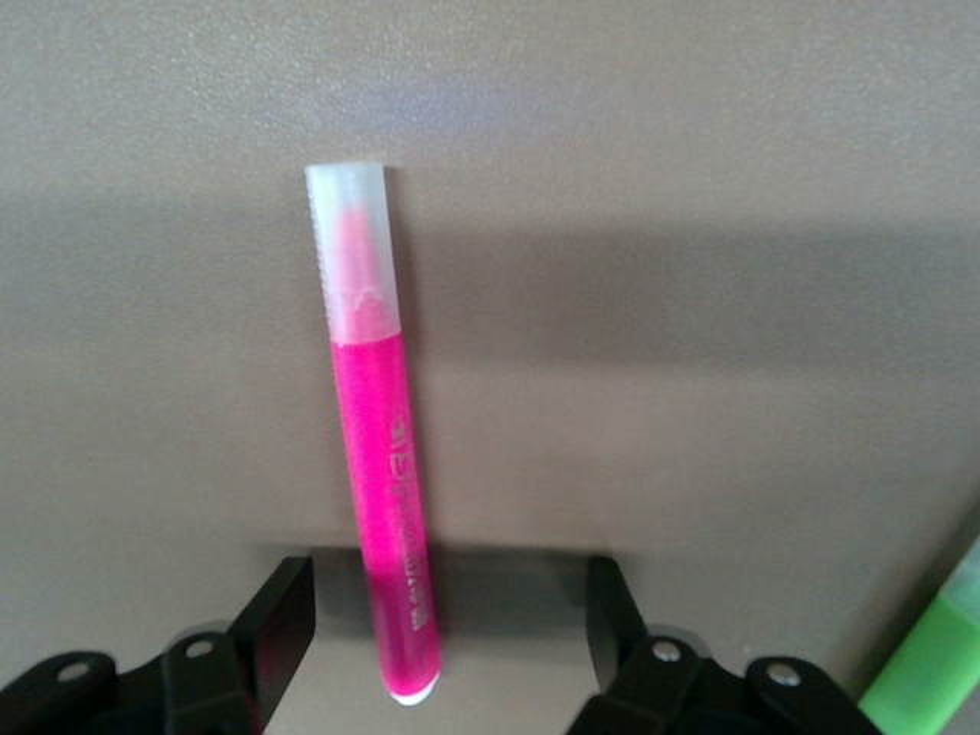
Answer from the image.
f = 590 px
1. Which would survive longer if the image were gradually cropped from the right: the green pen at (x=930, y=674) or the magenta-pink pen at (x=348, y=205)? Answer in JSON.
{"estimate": "the magenta-pink pen"}
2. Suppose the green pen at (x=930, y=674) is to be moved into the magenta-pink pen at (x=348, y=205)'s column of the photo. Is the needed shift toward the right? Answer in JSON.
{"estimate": "no"}
